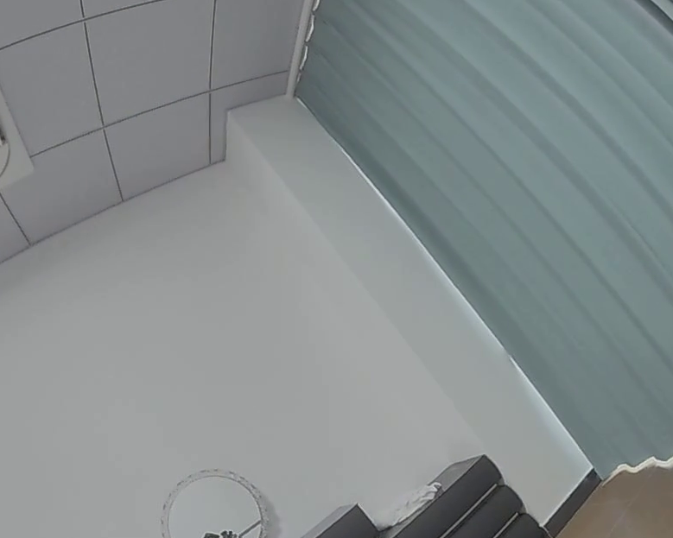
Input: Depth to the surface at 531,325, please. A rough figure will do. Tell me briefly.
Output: Close to 2.0 metres.
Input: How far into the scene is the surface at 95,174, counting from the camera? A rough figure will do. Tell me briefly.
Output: 2.4 metres from the camera.
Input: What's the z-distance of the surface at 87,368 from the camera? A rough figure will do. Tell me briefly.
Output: Roughly 2.2 metres from the viewpoint.
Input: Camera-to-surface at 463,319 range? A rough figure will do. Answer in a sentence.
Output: The camera is 2.3 metres from the surface at 463,319.
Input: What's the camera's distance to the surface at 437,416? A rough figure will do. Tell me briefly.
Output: 2.2 metres, roughly.
